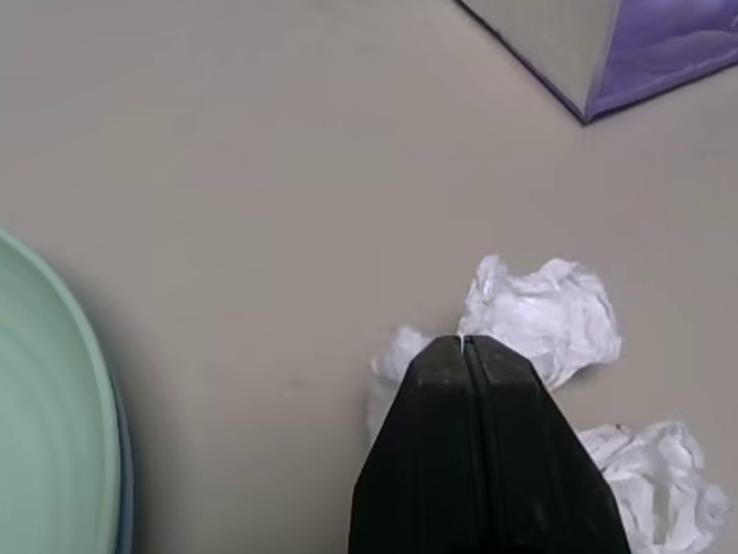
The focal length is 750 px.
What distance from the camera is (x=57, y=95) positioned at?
0.877ft

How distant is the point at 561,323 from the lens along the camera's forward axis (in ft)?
0.46

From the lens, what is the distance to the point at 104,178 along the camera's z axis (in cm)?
23.9

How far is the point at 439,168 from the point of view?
22.9 cm

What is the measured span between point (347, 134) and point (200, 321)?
0.08 m

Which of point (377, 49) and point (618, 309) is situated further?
point (377, 49)

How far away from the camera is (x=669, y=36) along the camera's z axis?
212 mm

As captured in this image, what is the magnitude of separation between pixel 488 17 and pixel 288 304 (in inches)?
5.30

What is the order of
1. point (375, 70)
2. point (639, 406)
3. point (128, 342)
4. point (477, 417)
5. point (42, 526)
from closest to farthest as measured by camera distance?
point (477, 417), point (42, 526), point (639, 406), point (128, 342), point (375, 70)

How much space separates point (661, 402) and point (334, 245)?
9.8 cm

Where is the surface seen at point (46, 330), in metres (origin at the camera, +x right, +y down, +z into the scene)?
(-0.074, 0.012, 0.171)

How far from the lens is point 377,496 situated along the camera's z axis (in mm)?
86

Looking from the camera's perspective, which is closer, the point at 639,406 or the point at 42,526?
the point at 42,526

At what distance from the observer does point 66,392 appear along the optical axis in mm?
165

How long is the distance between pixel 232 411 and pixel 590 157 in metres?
0.13

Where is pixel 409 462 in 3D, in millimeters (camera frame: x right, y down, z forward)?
(5, 22, 87)

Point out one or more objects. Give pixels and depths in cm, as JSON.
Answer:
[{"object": "crumpled white tissue", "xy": [552, 321], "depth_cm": 14.1}]

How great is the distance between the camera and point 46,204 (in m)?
0.23
